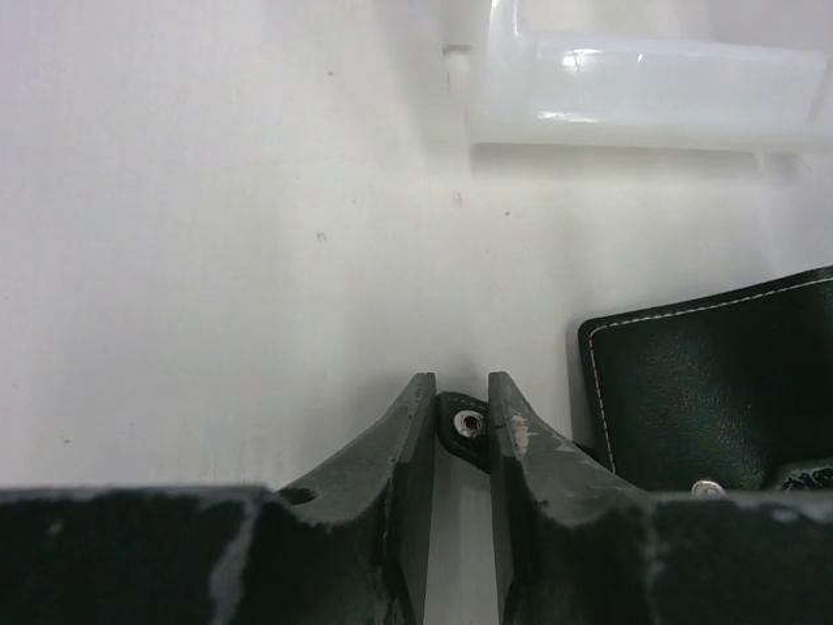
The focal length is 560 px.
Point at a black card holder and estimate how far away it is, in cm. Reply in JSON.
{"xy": [749, 380], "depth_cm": 14.0}
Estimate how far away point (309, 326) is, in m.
0.16
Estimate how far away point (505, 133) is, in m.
0.15
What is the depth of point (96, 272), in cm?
15.1
